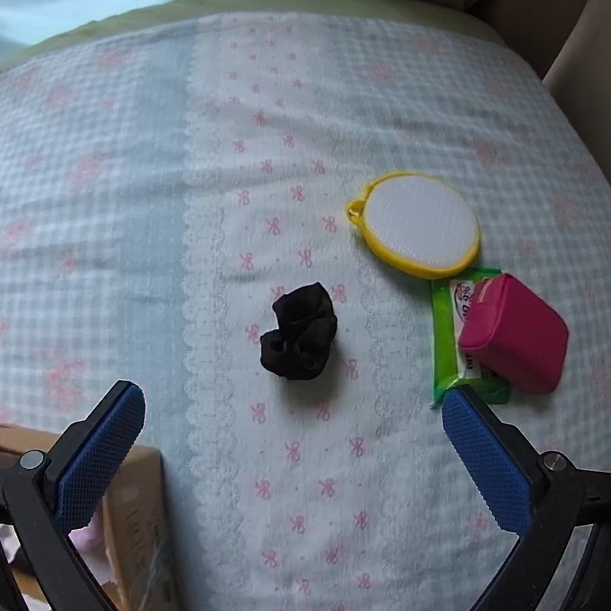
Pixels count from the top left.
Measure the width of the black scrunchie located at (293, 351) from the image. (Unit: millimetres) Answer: 39 mm
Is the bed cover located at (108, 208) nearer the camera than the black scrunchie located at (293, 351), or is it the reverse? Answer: the black scrunchie
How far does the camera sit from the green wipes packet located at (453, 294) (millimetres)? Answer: 271 mm
